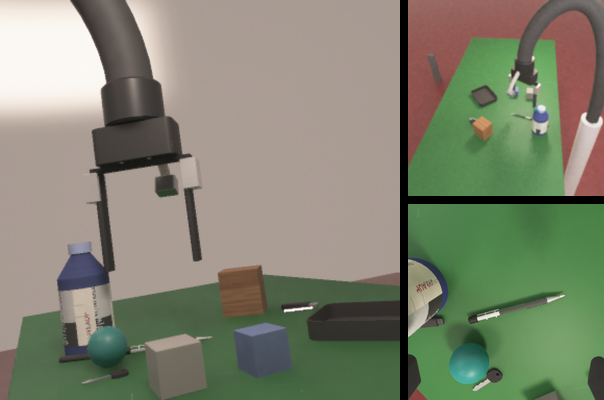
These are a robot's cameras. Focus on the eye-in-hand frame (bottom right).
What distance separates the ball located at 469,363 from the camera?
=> Close to 18.1 cm.
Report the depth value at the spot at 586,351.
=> I'd say 21.0 cm.
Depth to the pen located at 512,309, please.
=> Roughly 19.1 cm from the viewpoint.
